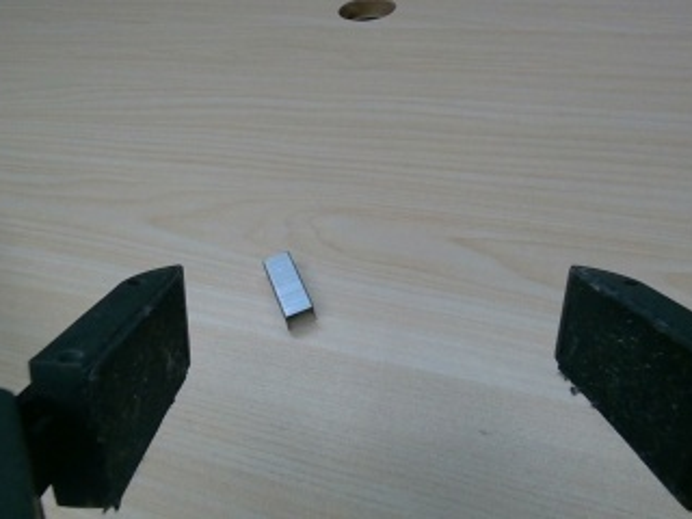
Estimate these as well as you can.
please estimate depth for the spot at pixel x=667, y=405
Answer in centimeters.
7.3
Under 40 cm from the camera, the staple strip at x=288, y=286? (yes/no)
yes
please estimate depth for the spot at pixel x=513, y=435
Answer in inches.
6.2
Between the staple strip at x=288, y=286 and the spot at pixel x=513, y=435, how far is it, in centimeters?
10.1
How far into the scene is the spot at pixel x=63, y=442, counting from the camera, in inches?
2.5
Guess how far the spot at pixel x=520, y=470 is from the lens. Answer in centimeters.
15.1
